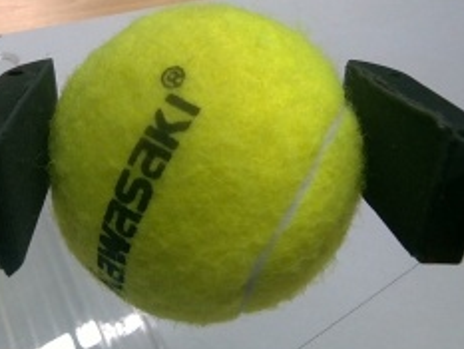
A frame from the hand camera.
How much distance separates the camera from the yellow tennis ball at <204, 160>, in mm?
61 millimeters

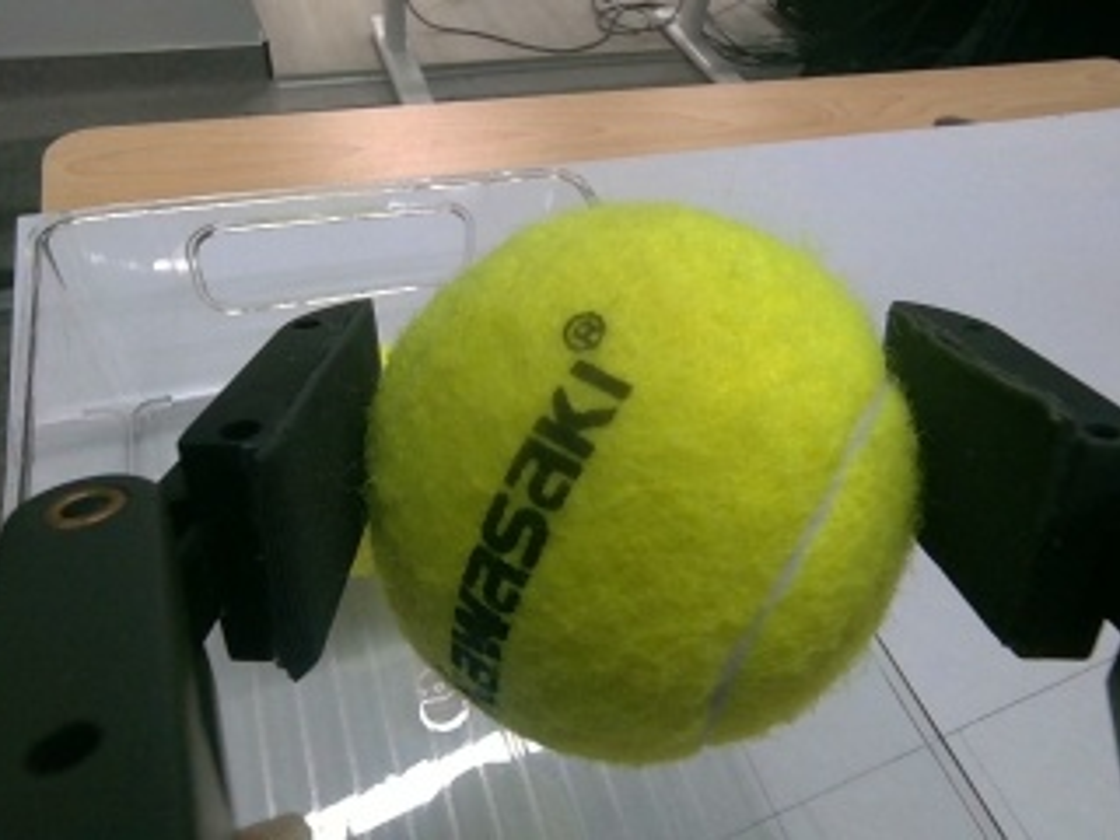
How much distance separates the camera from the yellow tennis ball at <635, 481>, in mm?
61 millimeters

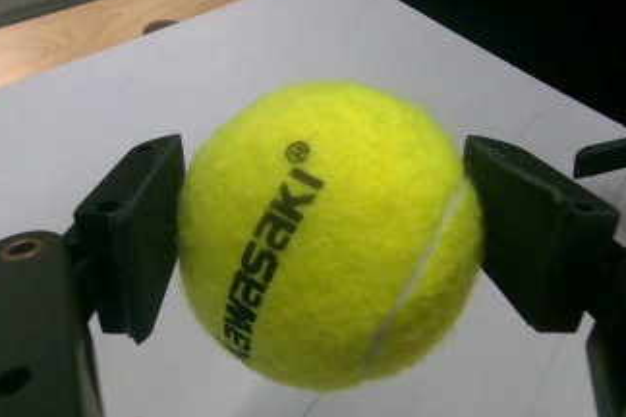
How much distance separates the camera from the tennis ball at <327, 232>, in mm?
61 millimeters

